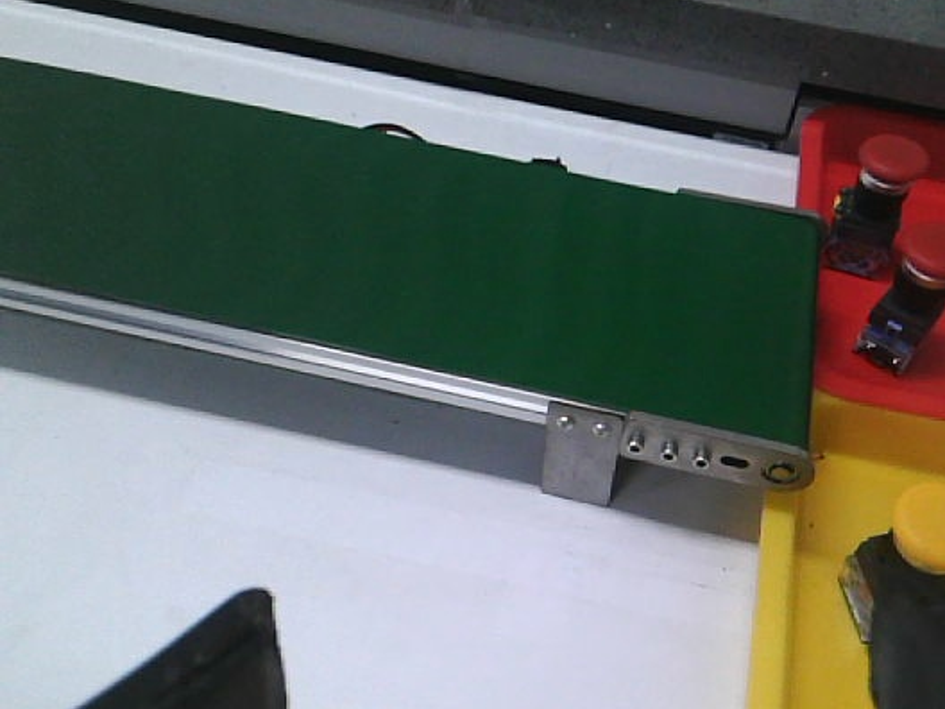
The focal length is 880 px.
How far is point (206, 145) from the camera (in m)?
0.454
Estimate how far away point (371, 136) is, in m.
0.467
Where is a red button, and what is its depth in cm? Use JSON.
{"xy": [888, 156], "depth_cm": 47.7}
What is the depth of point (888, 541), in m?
0.357
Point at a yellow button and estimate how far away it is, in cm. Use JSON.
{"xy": [940, 527], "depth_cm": 33.3}
